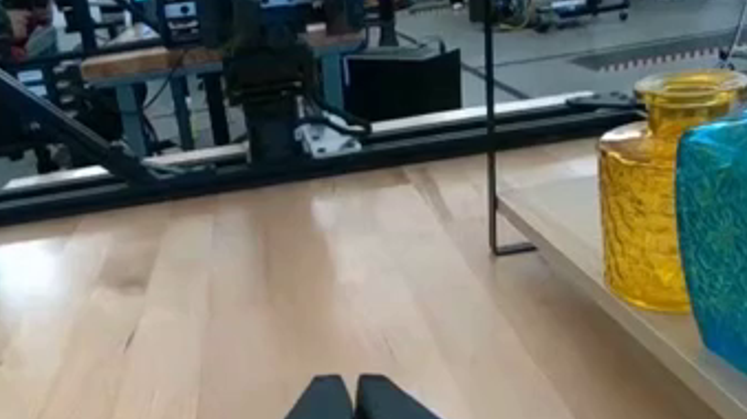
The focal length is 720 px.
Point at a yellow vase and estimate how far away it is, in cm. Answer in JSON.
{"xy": [688, 98], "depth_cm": 31.2}
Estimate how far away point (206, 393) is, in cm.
41.1
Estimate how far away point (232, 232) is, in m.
0.637
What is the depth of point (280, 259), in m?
0.566
